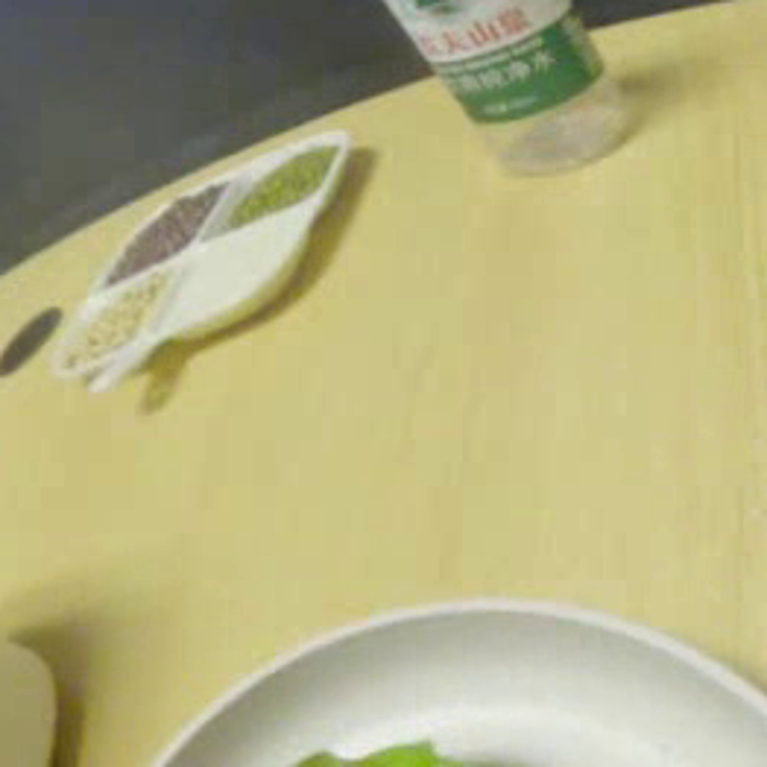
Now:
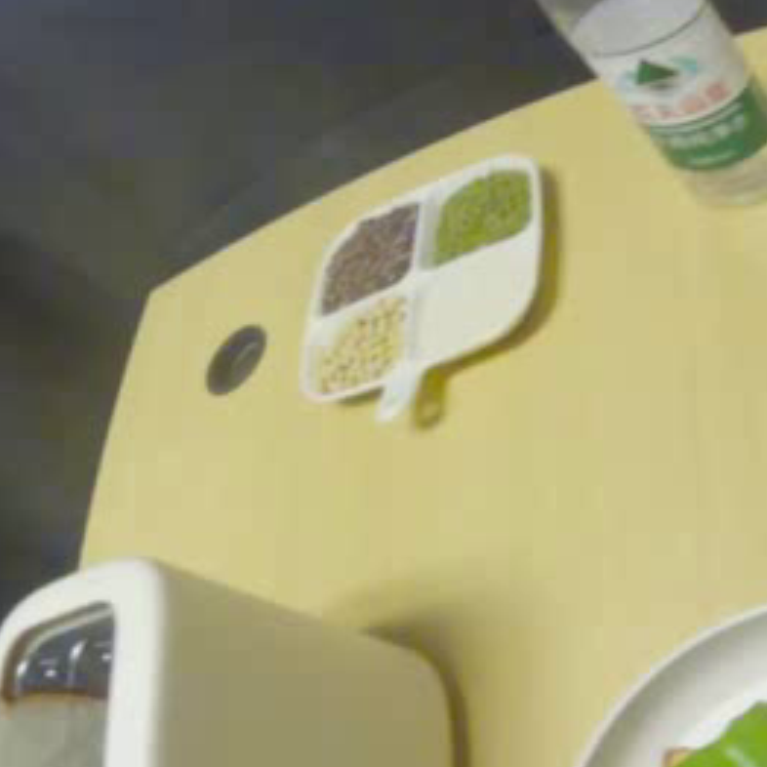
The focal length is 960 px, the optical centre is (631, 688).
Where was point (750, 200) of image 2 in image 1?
[561, 167]
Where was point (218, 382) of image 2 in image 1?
[5, 364]
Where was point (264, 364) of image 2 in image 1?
[46, 345]
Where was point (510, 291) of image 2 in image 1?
[266, 260]
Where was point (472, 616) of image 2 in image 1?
[120, 620]
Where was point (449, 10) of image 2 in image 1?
out of view
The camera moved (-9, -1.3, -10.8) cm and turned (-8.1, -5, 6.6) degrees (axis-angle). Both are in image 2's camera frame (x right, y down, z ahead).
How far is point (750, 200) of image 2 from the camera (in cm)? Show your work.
In image 1: (561, 167)
Lens distortion: too large to triangulate
Depth ≈ 41.0 cm
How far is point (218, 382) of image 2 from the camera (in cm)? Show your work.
In image 1: (5, 364)
Lens distortion: too large to triangulate
Depth ≈ 56.4 cm
